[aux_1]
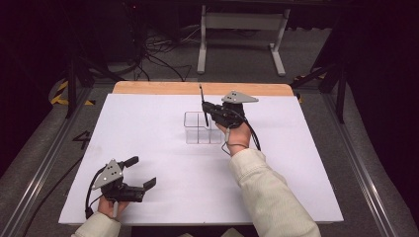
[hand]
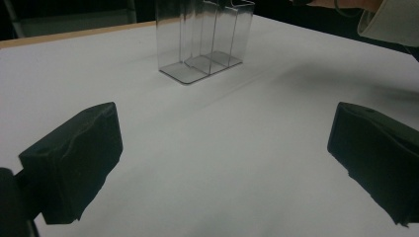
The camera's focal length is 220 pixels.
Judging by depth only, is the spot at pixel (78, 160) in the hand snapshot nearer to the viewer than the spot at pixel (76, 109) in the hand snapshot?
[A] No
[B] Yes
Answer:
[B] Yes
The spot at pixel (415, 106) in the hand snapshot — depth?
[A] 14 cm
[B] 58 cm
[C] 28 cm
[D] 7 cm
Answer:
[C] 28 cm
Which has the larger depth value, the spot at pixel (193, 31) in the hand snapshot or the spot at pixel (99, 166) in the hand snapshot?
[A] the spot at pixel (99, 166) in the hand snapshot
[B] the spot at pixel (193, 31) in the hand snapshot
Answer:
[B] the spot at pixel (193, 31) in the hand snapshot
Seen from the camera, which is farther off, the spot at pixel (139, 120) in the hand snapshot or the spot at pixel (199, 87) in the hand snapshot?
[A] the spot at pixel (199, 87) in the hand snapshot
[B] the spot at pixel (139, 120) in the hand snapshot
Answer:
[A] the spot at pixel (199, 87) in the hand snapshot
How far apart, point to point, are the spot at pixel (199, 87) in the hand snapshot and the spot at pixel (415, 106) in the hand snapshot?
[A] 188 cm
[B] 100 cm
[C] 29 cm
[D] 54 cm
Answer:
[C] 29 cm
